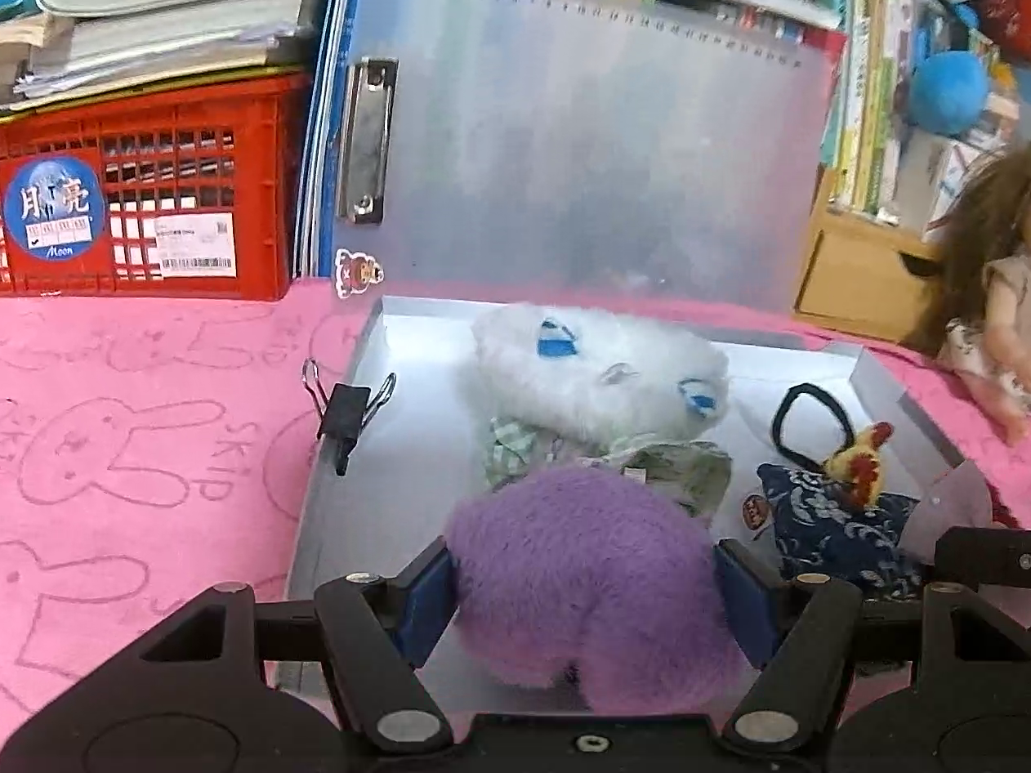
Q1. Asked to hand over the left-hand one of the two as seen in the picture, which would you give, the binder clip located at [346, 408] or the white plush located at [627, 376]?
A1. the binder clip

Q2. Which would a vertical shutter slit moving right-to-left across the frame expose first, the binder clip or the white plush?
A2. the white plush

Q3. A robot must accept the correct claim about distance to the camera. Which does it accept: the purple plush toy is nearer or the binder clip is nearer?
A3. the purple plush toy is nearer

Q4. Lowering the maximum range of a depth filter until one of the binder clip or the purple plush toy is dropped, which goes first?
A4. the binder clip

